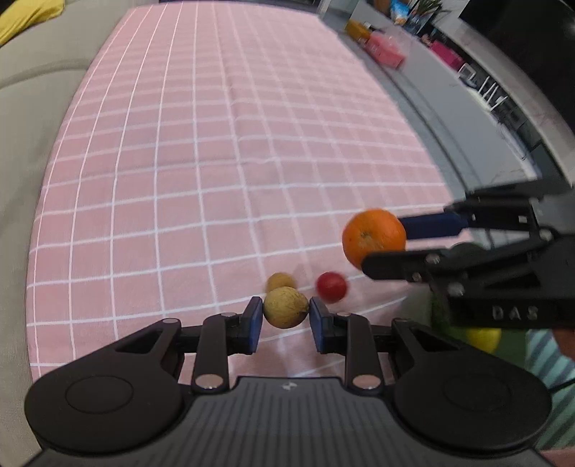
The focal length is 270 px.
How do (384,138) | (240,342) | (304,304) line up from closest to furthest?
(240,342)
(304,304)
(384,138)

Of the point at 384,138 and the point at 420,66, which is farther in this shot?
the point at 420,66

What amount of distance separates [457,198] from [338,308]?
1194mm

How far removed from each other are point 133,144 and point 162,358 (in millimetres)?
294

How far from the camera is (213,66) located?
0.380m

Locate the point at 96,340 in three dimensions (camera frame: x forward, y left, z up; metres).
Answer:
(0.176, 0.169, -0.089)

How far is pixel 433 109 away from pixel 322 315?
1.924 meters

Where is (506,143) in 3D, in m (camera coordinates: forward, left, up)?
(1.061, -1.206, 0.529)

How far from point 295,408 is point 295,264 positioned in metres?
0.216

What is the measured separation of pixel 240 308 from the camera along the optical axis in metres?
0.231

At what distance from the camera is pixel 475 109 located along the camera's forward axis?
1196 mm

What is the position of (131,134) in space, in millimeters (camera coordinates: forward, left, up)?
(276, 199, 131)

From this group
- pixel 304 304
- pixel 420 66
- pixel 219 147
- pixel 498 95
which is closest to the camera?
pixel 304 304

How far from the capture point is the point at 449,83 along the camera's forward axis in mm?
1311

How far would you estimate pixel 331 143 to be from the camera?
1.192ft

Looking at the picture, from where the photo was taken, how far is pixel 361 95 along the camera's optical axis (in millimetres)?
462

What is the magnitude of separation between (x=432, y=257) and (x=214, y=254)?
7.42 inches

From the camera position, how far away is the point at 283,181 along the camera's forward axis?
0.306 m

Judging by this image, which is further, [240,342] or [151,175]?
[151,175]

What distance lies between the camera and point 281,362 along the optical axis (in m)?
0.219

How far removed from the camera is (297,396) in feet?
0.176

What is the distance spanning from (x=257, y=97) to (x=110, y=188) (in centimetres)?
25.1

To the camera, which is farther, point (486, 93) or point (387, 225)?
point (486, 93)
